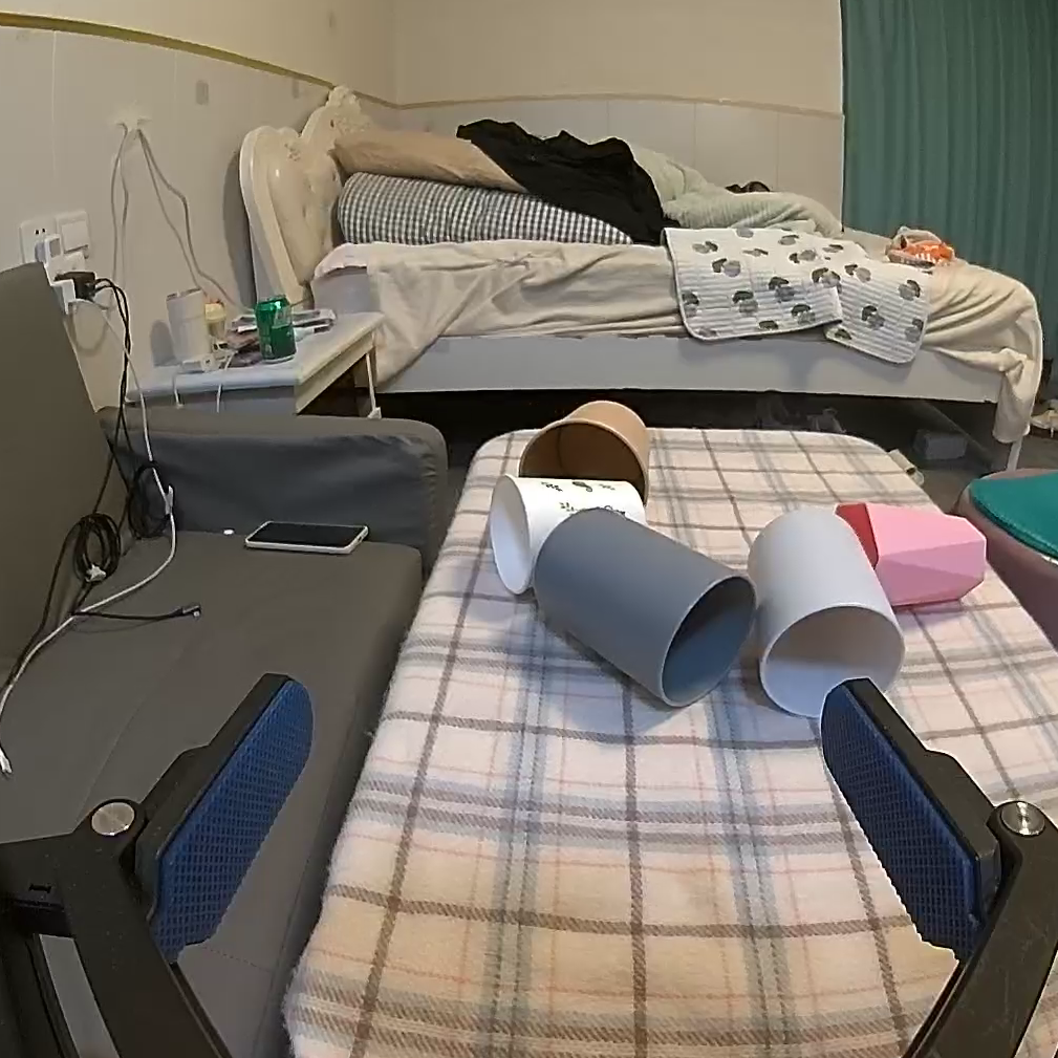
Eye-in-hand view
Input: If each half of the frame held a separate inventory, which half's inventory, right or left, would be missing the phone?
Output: Right
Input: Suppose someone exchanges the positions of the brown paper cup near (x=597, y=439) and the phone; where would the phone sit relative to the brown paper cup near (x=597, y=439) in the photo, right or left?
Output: Right
